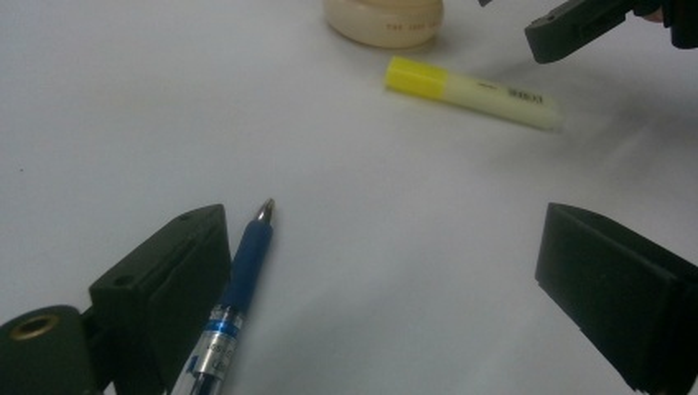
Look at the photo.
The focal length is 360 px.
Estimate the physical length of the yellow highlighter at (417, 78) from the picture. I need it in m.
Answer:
0.118 m
